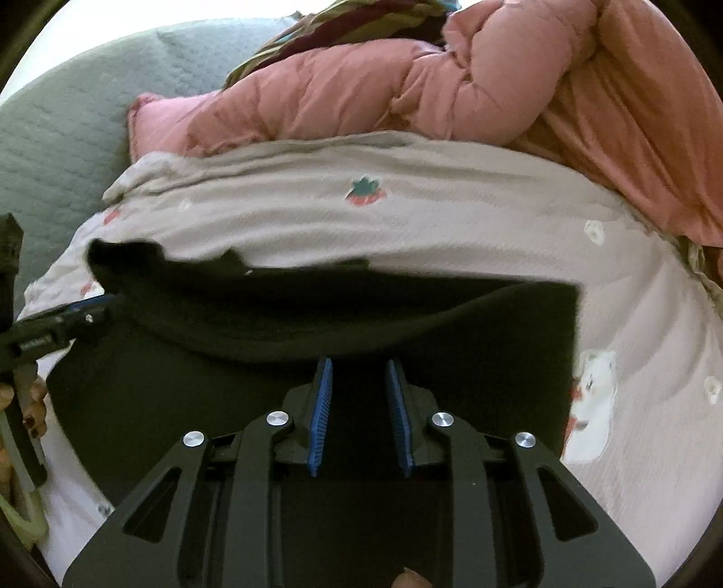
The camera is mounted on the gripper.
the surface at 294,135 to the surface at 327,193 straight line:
16.7 centimetres
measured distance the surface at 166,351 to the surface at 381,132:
38.0 centimetres
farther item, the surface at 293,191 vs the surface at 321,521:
the surface at 293,191
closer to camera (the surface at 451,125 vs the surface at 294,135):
the surface at 451,125
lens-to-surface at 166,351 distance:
17.5 centimetres
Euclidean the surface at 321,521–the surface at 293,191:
34.5 centimetres
